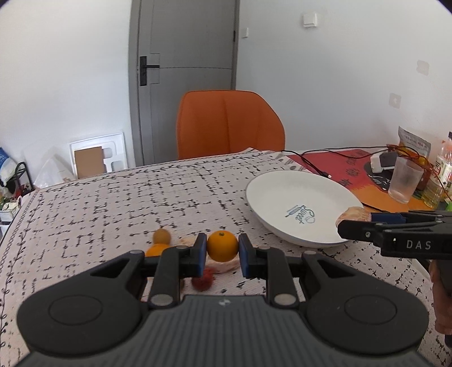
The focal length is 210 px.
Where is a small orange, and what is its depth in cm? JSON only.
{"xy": [222, 242], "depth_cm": 13.3}
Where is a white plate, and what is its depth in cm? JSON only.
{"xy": [299, 205], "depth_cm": 36.2}
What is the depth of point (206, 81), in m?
1.578
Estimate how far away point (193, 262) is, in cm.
9.6
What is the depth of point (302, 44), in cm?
92.2
